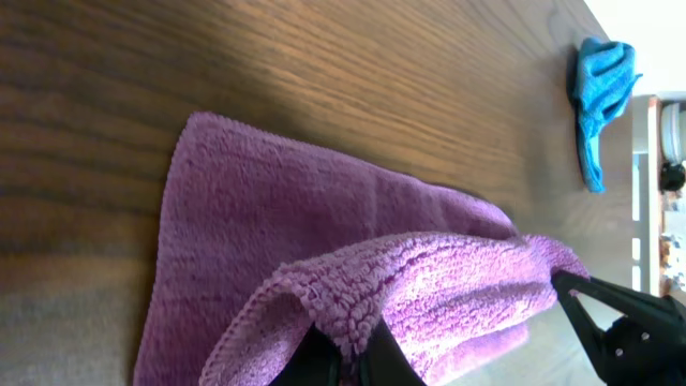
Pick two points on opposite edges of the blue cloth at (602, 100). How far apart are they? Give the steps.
True size ≈ 19.4 cm
Edge pixels: (588, 187), (613, 42)
Apparent size = √((613 − 588)² + (187 − 42)²) = 147 px
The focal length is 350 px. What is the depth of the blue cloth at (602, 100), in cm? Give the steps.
Distance from the camera = focal length × true size / apparent size = 350 × 19.4 / 147 = 46.2 cm
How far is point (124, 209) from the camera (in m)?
0.121
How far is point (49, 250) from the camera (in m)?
0.107
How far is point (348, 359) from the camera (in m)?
0.069
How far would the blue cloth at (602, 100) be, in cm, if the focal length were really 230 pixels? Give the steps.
Distance from the camera = focal length × true size / apparent size = 230 × 19.4 / 147 = 30.4 cm
